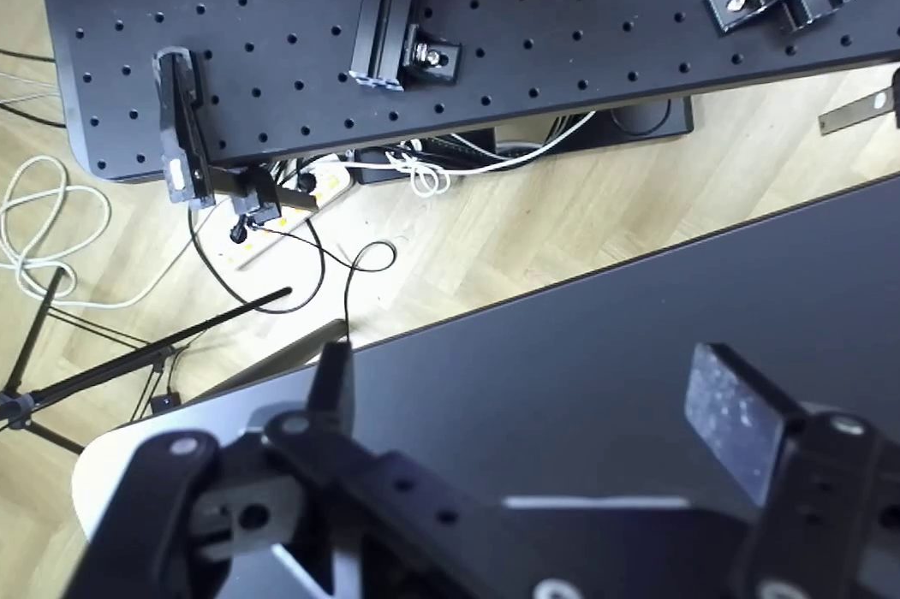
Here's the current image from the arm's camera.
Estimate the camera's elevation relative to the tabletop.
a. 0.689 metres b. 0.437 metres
b
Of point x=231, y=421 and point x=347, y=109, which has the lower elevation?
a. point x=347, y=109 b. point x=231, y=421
b
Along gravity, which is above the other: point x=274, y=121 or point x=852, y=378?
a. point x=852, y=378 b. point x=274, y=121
b
